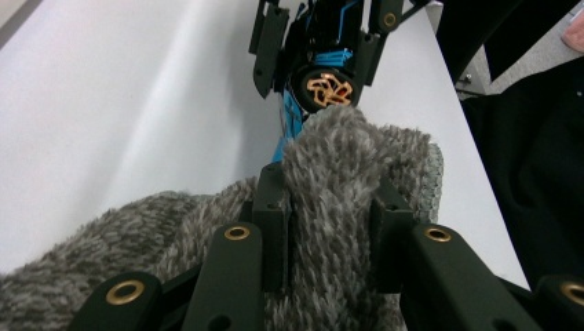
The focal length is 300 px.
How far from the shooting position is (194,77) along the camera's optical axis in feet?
0.612

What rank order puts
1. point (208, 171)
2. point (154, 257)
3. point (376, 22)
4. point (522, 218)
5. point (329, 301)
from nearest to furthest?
point (329, 301) < point (154, 257) < point (376, 22) < point (208, 171) < point (522, 218)

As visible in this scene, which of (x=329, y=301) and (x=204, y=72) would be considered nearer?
(x=329, y=301)

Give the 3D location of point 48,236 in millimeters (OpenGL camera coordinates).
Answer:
(-104, -30, -127)

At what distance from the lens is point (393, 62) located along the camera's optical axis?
0.231 meters

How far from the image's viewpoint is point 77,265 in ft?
0.290

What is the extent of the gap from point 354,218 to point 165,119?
0.132 meters

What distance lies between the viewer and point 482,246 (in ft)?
0.531

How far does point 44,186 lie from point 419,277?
16.0 cm

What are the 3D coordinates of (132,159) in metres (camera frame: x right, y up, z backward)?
(-0.081, 0.003, -0.152)

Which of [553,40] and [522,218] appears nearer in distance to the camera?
[522,218]

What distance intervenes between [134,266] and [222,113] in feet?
0.342

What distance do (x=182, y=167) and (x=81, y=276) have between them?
7.5 centimetres

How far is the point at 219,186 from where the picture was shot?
6.00 inches

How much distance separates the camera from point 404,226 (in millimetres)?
74

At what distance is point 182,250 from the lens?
91 millimetres

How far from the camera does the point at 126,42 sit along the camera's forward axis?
0.192 meters
